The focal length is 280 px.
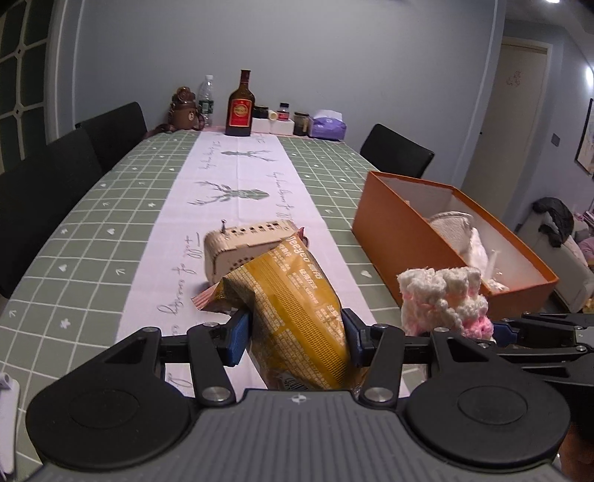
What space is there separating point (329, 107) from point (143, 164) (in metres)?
0.843

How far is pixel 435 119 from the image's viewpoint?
1.225 metres

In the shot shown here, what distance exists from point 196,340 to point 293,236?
9.3 cm

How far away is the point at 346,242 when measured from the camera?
0.462 metres

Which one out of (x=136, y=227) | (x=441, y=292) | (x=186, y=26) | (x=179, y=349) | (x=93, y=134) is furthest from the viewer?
(x=186, y=26)

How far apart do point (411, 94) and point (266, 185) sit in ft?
3.371

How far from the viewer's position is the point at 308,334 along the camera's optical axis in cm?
12.5

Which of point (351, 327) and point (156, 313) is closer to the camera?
point (351, 327)

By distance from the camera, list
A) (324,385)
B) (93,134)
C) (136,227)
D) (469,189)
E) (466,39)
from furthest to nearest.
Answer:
(469,189) > (466,39) > (93,134) > (136,227) > (324,385)

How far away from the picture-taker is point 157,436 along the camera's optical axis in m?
0.041

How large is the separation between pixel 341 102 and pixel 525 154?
186.4 cm

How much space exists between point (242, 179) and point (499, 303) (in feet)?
1.801

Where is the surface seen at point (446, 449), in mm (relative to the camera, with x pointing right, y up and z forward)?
(29, -39, 37)

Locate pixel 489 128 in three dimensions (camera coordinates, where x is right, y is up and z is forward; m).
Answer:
(1.902, 1.185, 2.077)

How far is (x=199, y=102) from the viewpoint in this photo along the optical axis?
3.143ft

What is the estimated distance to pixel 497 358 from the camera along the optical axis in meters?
0.065

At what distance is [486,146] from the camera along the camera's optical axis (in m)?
2.148

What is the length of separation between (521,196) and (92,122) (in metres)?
2.825

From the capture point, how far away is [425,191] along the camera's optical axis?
1.577 ft

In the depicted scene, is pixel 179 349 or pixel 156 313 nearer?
pixel 179 349

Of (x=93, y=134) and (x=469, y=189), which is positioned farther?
(x=469, y=189)

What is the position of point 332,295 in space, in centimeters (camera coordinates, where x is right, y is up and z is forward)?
(1.8, -2.5, 14.3)

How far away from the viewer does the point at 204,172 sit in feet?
2.021
